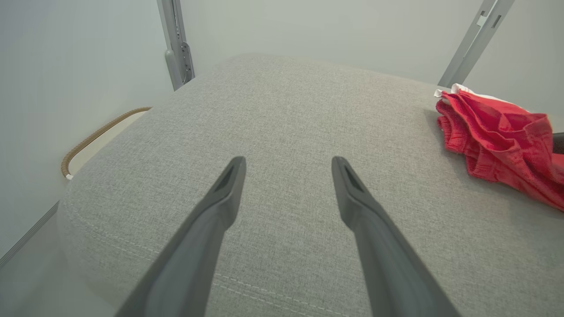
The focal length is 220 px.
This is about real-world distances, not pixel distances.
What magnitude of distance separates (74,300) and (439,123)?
0.75m

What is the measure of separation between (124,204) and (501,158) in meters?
0.38

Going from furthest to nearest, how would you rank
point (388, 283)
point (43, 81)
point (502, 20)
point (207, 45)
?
point (207, 45) → point (502, 20) → point (43, 81) → point (388, 283)

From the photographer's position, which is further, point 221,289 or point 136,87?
point 136,87

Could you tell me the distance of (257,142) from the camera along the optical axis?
0.26 meters

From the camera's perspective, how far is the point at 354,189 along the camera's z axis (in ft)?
0.27

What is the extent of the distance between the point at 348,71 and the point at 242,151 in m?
0.31

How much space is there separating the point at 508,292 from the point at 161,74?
3.063 feet

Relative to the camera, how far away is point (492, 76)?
659mm

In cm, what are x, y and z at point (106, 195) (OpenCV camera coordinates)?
(-17.5, 4.4, 20.8)

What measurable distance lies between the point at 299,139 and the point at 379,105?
158 millimetres

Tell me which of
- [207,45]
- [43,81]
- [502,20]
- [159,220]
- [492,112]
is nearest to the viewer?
[159,220]

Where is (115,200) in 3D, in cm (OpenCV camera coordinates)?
(-16.2, 4.8, 20.5)

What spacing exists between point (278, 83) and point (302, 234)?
26.3 cm

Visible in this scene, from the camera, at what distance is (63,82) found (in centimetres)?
43.1

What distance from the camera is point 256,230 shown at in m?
0.19

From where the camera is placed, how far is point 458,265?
7.04 inches

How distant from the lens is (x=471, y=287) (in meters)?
0.17

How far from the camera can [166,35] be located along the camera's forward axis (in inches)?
28.91

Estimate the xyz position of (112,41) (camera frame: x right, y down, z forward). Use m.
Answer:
(-0.435, -0.282, 0.530)

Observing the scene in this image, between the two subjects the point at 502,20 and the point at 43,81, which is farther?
the point at 502,20

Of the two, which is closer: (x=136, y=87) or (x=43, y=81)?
(x=43, y=81)

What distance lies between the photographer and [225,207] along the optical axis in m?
0.08
